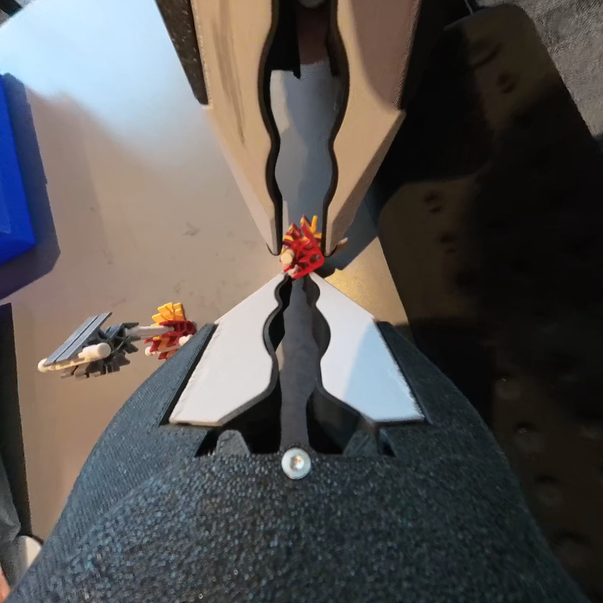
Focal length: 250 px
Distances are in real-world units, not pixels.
distance from the point at (239, 28) to the point at (95, 21)? Approximately 0.257 meters.
distance from the point at (558, 268) to the point at (43, 226)? Approximately 0.348 meters.
distance from the point at (463, 104) to the point at (475, 89)? Approximately 0.009 meters.
What's the camera depth reading for the point at (239, 28)? Approximately 0.078 meters.
Compared to the point at (463, 104), how much farther from the lens is the point at (95, 21)? Approximately 0.091 meters.
Tell me the distance from the viewpoint to the point at (43, 226). Approximately 0.214 meters.
What's the z-distance of the point at (260, 215) from the camera? Approximately 0.115 meters.
